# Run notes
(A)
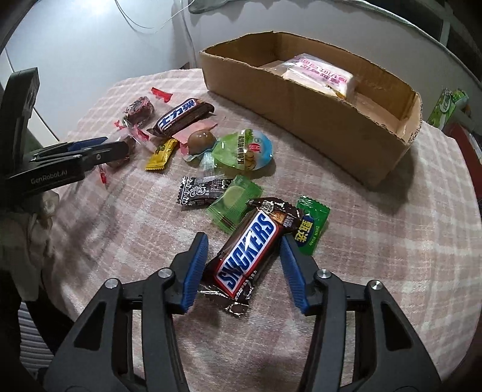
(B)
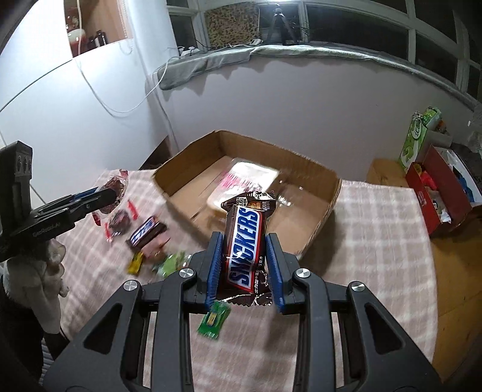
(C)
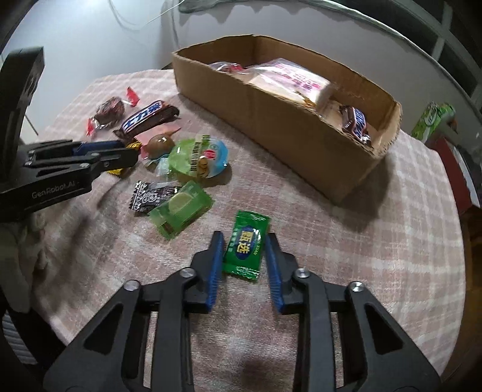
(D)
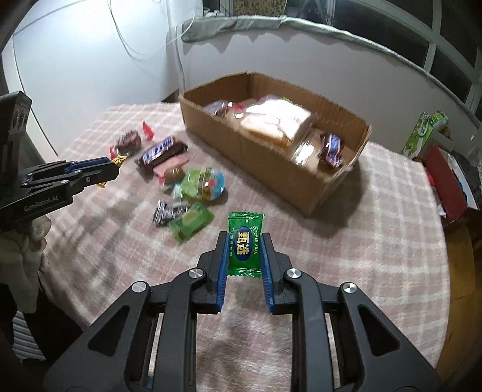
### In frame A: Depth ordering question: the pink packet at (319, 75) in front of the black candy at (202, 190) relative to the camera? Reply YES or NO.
NO.

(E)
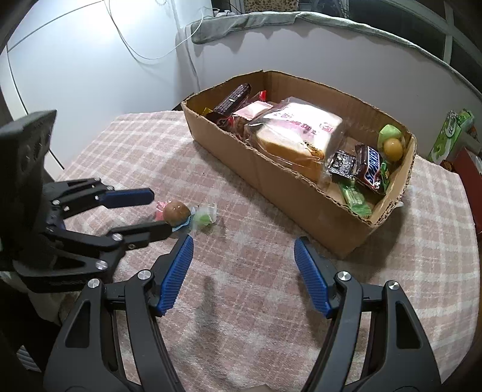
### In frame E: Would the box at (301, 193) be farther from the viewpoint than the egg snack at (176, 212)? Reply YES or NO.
NO.

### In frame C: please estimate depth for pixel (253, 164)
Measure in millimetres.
Approx. 166 millimeters.

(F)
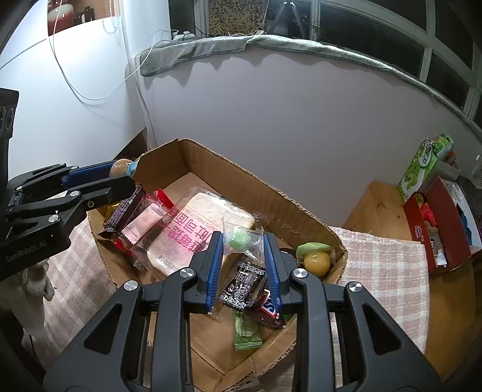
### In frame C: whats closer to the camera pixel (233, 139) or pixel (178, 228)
Pixel (178, 228).

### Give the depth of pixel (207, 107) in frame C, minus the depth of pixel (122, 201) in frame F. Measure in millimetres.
29 millimeters.

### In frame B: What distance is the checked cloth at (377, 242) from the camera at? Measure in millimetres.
Approx. 210 millimeters.

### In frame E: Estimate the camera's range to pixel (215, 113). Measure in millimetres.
Approx. 188 millimeters.

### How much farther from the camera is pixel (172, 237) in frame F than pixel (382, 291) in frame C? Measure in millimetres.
69 millimeters.

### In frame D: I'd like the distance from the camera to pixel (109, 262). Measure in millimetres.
Approx. 158 millimeters.

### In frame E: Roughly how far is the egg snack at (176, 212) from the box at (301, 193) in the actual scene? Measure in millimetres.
Approx. 117 millimeters.

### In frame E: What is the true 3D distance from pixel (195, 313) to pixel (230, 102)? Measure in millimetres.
Approx. 215 millimeters.

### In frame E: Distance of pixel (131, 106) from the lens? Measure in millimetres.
Approx. 471 millimeters.

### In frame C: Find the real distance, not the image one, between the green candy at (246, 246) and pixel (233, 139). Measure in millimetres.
Approx. 110 millimeters.

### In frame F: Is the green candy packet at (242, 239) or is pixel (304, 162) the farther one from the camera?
Pixel (304, 162).

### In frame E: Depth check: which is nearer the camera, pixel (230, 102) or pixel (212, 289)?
Pixel (212, 289).

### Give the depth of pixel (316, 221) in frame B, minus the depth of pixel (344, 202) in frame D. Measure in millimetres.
41 millimeters.

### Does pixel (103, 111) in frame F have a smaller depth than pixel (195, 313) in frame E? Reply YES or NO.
NO.

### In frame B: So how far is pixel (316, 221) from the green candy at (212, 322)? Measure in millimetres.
Approx. 194 millimeters.

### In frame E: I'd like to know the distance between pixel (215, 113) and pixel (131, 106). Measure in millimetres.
Approx. 469 millimeters.

